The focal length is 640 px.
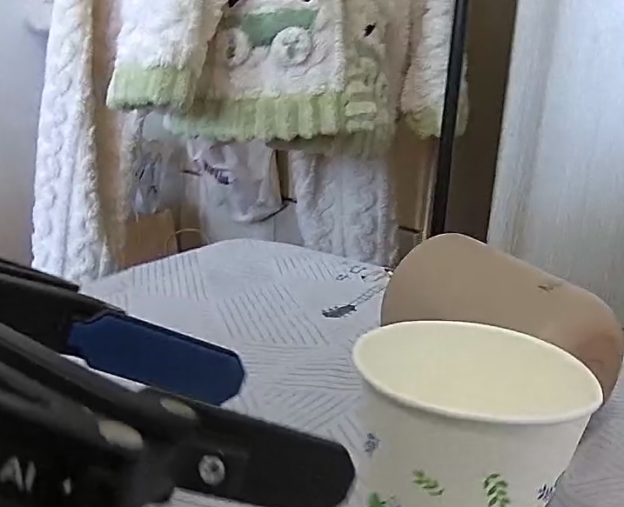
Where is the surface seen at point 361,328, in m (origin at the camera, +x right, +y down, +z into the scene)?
(0.030, 0.045, 0.388)

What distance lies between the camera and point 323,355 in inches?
14.03

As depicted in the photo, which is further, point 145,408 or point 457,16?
point 457,16

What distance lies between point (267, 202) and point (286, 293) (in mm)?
943

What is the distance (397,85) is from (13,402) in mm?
915

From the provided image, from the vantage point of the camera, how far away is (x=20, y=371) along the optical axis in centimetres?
9.8

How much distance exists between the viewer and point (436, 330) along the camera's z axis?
0.668 ft

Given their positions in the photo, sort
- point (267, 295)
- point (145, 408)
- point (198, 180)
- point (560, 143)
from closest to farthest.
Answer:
point (145, 408) → point (267, 295) → point (560, 143) → point (198, 180)

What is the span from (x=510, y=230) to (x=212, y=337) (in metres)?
0.678

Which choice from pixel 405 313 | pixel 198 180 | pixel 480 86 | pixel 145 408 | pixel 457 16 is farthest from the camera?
pixel 198 180

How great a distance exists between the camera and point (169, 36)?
2.166 feet

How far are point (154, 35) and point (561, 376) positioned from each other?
0.614 meters

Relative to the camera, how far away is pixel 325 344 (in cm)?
36.6

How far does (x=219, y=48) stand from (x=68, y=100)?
0.928ft

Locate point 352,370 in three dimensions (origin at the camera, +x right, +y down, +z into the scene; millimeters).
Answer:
(21, 62, 337)

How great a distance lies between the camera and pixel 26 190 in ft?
4.701

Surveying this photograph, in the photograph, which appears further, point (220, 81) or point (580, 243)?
point (580, 243)

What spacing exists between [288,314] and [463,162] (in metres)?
0.839

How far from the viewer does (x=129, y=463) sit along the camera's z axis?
91 millimetres

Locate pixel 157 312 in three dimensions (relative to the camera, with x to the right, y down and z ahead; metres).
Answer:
(-0.098, 0.035, 0.405)

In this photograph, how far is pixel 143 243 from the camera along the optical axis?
145.8cm

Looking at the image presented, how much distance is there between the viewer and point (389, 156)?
105.5 centimetres

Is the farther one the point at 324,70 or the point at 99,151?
the point at 99,151
